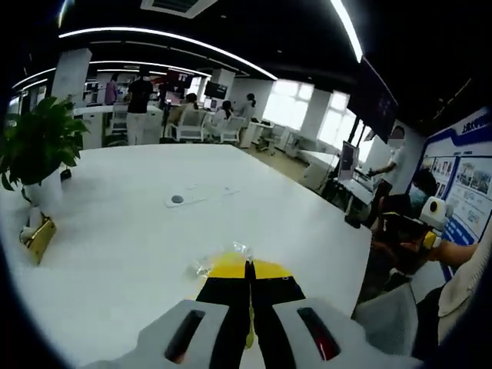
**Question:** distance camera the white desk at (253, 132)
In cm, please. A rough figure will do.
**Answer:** 438 cm

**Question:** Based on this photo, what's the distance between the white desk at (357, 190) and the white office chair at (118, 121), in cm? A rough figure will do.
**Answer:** 332 cm

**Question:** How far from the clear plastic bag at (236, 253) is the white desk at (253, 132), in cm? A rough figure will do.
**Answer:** 433 cm

